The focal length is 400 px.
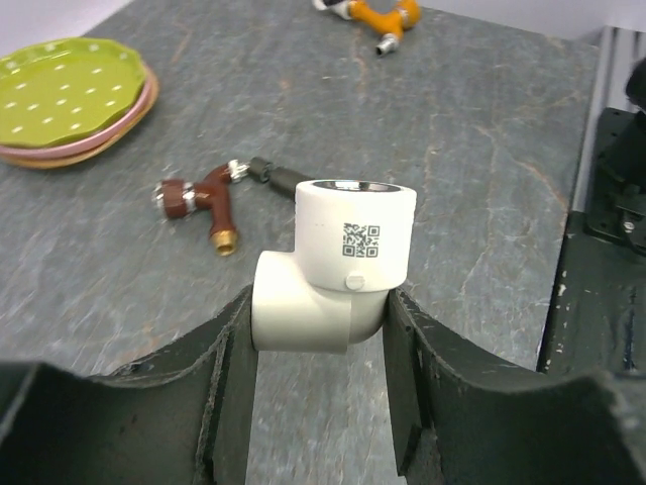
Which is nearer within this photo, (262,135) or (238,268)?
(238,268)

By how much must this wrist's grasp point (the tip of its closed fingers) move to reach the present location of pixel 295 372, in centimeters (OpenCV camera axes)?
(-2.5, 8.5, 17.0)

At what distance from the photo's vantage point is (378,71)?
531 mm

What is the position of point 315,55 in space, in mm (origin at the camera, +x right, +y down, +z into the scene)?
(-19, -265, 553)

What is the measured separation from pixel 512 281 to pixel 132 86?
466mm

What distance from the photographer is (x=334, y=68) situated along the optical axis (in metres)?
0.536

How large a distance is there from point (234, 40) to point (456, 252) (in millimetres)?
446

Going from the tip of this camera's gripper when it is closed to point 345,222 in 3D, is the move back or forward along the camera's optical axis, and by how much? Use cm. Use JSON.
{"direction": "back", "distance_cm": 3.6}

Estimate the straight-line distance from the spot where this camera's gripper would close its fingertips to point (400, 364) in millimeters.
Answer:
46

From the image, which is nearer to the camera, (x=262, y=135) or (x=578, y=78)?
(x=262, y=135)

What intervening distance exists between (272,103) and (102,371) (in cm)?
35.1

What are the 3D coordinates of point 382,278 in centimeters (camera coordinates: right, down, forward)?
(1.6, 1.0, 11.9)

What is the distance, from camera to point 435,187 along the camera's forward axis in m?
0.422

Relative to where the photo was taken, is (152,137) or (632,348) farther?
(152,137)

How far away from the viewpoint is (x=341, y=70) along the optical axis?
533 mm

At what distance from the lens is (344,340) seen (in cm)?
12.3

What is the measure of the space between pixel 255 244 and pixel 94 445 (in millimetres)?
346

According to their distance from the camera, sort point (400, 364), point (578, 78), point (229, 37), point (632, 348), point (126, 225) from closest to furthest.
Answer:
point (400, 364)
point (632, 348)
point (126, 225)
point (578, 78)
point (229, 37)

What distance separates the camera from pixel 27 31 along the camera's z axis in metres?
0.548

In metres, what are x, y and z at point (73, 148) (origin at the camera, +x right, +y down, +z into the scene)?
(-0.264, -0.099, 0.405)

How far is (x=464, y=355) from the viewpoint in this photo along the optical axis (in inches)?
3.41

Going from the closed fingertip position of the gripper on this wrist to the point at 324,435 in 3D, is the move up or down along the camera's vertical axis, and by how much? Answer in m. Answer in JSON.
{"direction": "down", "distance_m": 0.125}

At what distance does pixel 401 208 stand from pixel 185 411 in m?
0.080

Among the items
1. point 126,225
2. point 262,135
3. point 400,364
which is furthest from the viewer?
point 262,135

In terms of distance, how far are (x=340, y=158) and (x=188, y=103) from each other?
0.215 metres

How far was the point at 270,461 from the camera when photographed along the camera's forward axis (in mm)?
285

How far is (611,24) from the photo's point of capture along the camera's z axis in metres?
0.581
